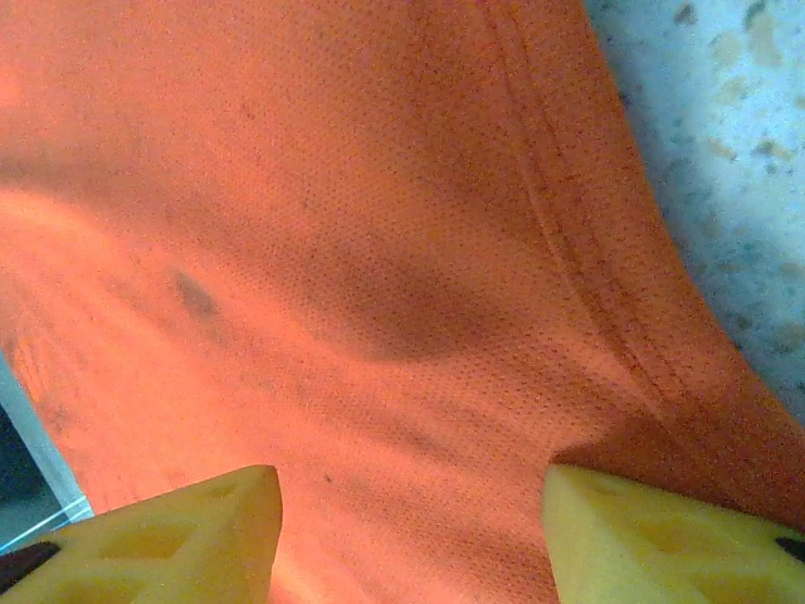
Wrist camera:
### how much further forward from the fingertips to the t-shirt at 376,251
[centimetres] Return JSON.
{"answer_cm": 2.4}

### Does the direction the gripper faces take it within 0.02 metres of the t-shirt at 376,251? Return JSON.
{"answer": false}

